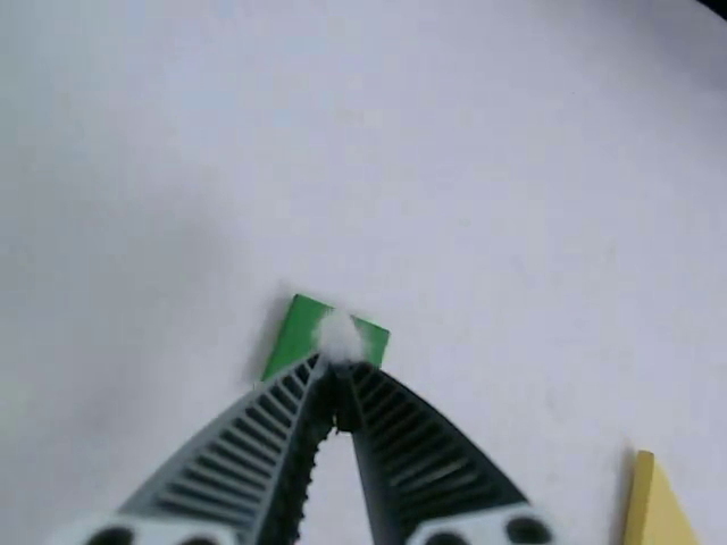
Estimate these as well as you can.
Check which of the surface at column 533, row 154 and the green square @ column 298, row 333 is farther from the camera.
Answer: the surface at column 533, row 154
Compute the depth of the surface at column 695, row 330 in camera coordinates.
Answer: 0.232 m
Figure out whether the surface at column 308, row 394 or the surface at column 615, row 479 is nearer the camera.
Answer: the surface at column 308, row 394
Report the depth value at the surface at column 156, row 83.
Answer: 0.187 m
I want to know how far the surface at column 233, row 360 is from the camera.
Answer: 0.172 m
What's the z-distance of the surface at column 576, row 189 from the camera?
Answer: 0.231 m
